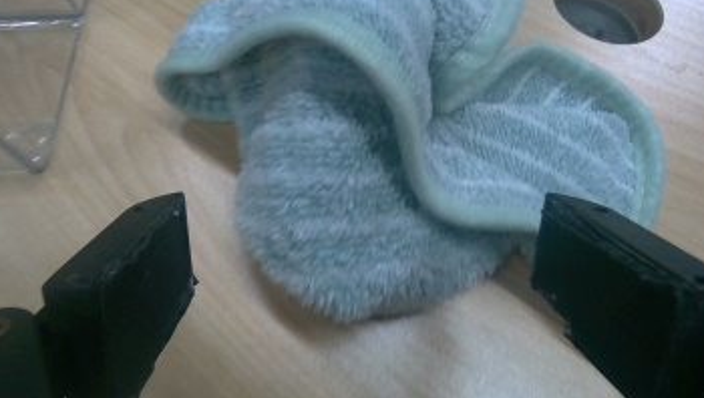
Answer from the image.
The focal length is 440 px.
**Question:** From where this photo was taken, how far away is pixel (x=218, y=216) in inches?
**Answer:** 6.0

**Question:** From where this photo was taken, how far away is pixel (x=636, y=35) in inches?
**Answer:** 8.3

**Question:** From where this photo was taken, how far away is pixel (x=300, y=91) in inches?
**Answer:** 4.5

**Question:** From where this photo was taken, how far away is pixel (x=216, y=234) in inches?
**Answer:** 5.9

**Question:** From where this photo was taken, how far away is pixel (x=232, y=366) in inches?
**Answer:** 5.2

